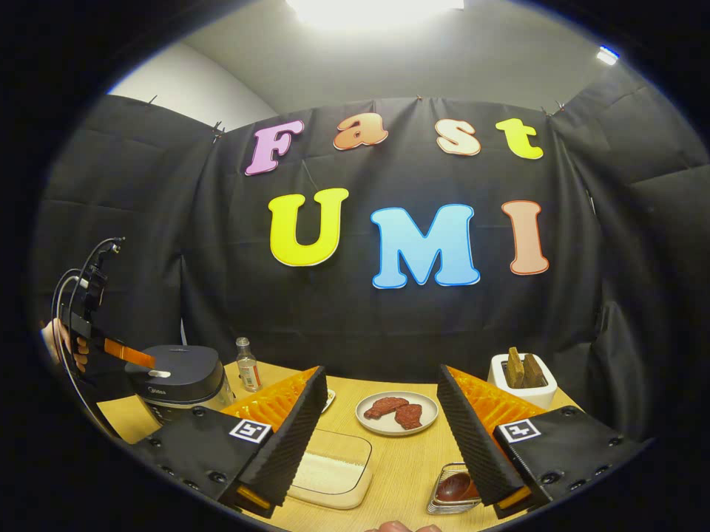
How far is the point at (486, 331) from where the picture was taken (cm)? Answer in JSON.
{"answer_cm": 64.9}
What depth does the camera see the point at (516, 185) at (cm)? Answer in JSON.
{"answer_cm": 68.5}
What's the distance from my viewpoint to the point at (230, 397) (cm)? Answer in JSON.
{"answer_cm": 39.5}
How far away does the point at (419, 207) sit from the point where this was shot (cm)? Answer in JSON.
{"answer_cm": 74.5}
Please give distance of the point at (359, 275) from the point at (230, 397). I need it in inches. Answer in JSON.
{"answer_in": 21.8}
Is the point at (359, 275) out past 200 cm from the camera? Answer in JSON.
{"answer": false}
